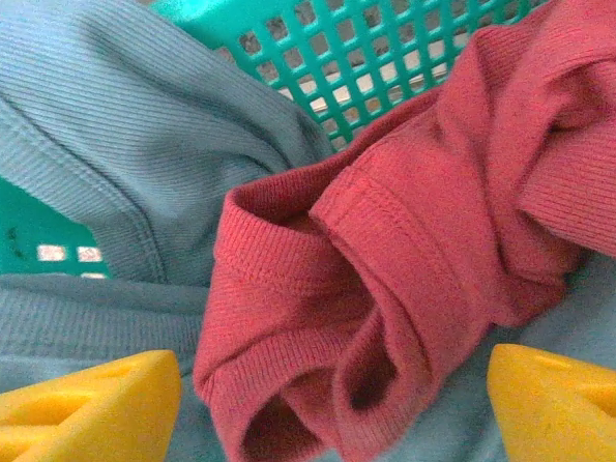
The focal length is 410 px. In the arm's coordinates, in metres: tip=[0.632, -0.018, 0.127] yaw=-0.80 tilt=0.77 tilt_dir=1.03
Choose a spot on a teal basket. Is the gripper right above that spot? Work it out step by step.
Teal basket: at (412, 27)
Going straight down, the gripper lands at: (347, 363)
Error right in the image ≈ 0.026 m
Error up in the image ≈ 0.117 m
Image right, in the arm's axes = (cos(yaw), sin(yaw)) = (cos(-0.80), sin(-0.80)) = (0.697, -0.717)
Image up, in the arm's axes = (-sin(yaw), cos(yaw)) = (0.717, 0.697)
Move = error right × image right + error up × image up = 0.026 × (0.697, -0.717) + 0.117 × (0.717, 0.697) = (0.102, 0.063) m
Target = tip + move = (0.632, -0.018) + (0.102, 0.063) = (0.734, 0.045) m
Length of the move = √(0.102² + 0.063²) = 0.120 m
Lined up (within 0.02 m)? 0.120 ≥ 0.02, so no
